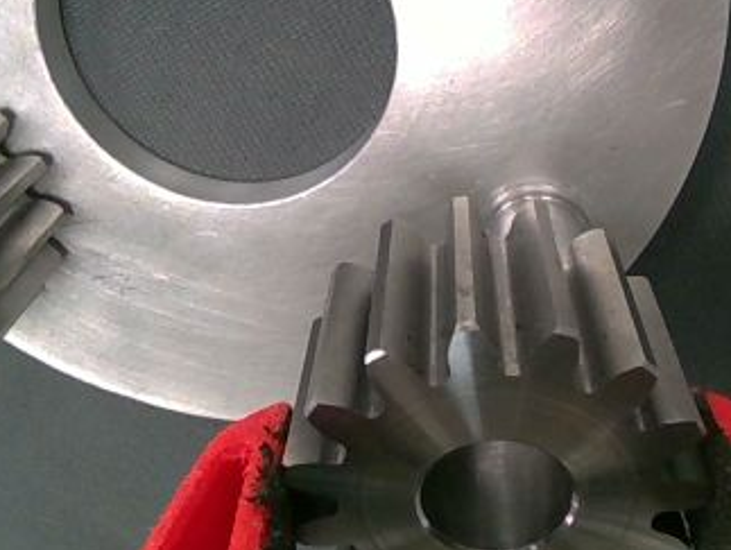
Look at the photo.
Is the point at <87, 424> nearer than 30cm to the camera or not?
yes

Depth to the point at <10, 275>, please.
12.1cm

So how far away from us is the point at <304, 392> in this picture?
9.3cm

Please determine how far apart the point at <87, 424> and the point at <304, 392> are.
8.9cm

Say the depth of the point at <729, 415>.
8.4cm

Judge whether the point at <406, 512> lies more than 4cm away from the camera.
yes

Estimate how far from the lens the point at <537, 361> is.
7.9cm

